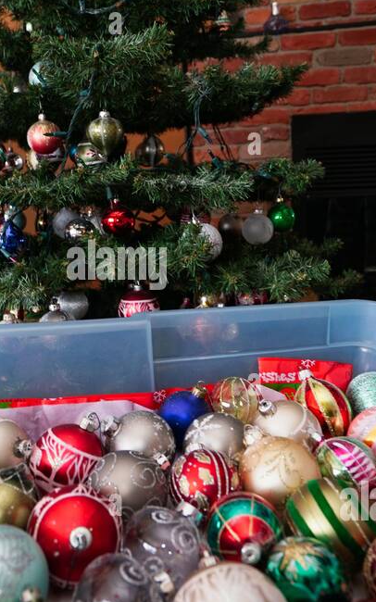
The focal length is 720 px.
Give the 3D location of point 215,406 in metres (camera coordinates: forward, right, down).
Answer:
(0.95, 0.03, 0.14)

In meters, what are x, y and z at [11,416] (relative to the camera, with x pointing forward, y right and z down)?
(0.92, -0.23, 0.15)

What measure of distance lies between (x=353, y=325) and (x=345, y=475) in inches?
15.9

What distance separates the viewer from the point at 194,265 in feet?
4.37

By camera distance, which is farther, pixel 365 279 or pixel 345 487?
pixel 365 279

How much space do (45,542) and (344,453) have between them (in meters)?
0.33

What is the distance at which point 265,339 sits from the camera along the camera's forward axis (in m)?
1.10

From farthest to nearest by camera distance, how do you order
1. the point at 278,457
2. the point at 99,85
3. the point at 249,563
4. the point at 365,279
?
the point at 365,279 → the point at 99,85 → the point at 278,457 → the point at 249,563

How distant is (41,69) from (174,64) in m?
0.35

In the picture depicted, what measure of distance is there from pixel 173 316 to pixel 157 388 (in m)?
0.11

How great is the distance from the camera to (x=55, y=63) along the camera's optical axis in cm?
129

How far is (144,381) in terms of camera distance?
1025 millimetres

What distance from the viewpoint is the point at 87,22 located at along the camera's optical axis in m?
1.40

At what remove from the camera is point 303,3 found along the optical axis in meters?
2.87

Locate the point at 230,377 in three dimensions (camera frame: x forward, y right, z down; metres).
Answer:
(1.06, 0.06, 0.11)

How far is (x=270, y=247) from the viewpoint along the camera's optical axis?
170 centimetres

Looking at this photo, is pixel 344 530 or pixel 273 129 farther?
pixel 273 129

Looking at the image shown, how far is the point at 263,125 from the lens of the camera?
2702 millimetres

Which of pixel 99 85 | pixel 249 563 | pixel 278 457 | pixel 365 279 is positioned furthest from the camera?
pixel 365 279

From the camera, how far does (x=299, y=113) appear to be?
8.67ft

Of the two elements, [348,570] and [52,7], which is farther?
[52,7]

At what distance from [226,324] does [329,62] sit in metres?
1.84

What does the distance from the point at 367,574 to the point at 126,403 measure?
389 mm
